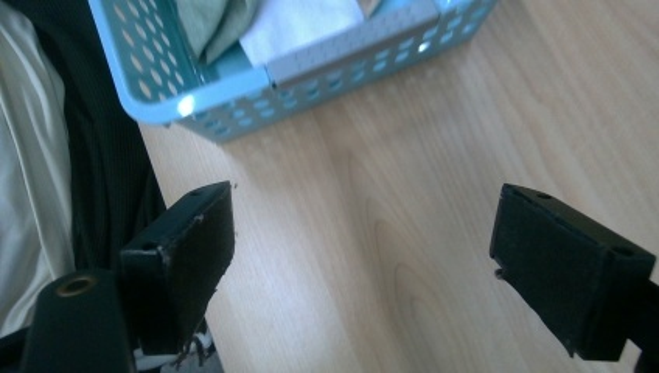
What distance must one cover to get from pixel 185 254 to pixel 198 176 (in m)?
0.17

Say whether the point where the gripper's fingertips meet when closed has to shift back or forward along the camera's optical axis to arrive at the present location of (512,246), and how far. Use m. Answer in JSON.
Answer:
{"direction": "back", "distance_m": 0.023}

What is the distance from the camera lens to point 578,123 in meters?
0.22

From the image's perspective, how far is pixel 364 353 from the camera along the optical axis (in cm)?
20.6

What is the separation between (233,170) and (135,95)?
0.08 m

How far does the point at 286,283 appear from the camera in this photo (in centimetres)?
21.5

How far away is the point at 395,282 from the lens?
0.691 feet

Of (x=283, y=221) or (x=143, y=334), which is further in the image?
(x=283, y=221)

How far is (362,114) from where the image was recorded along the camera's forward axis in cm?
22.7

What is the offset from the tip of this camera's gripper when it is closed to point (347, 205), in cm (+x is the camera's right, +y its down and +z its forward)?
(0.3, 0.4, 10.7)

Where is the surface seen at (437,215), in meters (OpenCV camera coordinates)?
(0.070, 0.018, 0.214)

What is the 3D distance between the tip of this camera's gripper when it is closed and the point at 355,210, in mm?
106

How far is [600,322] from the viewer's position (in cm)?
6.5

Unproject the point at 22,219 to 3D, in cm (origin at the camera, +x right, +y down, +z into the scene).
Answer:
(-20.5, 2.2, 22.4)

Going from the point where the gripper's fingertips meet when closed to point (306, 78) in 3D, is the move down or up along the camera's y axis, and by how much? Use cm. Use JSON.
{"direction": "up", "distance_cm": 5.8}

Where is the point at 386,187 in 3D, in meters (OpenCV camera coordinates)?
(0.038, 0.000, 0.219)

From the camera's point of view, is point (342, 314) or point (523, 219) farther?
point (342, 314)

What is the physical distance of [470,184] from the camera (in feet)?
0.71

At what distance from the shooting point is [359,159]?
0.731 feet

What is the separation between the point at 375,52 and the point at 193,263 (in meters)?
0.12

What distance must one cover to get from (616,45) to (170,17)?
1.000ft

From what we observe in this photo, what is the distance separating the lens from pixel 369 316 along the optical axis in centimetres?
20.9

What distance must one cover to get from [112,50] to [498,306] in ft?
0.82

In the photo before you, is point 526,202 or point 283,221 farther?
point 283,221

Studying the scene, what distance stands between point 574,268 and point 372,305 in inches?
6.03
